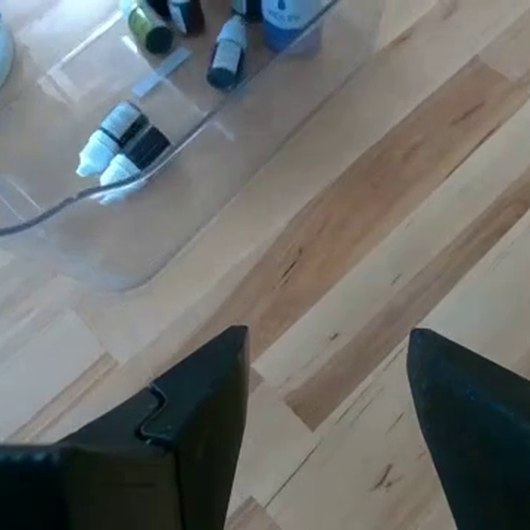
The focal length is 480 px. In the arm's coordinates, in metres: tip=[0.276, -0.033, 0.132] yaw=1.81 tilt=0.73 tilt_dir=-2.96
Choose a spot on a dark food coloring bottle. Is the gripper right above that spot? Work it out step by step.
Dark food coloring bottle: pixel (225, 68)
Spot straight below the gripper: (300, 409)
Error right in the image ~ -0.045 m
Error up in the image ~ 0.194 m
Image right, in the arm's axes = (cos(yaw), sin(yaw)) = (cos(1.81), sin(1.81)) = (-0.237, 0.972)
Image up, in the arm's axes = (-sin(yaw), cos(yaw)) = (-0.972, -0.237)
Move = error right * image right + error up * image up = -0.045 * (-0.237, 0.972) + 0.194 * (-0.972, -0.237) = (-0.178, -0.090) m
Target = tip + move = (0.276, -0.033) + (-0.178, -0.090) = (0.098, -0.123) m
Distance to move = sqrt((-0.178)**2 + (-0.090)**2) = 0.199 m
Lined up (within 0.02 m)? 0.199 >= 0.02, so no
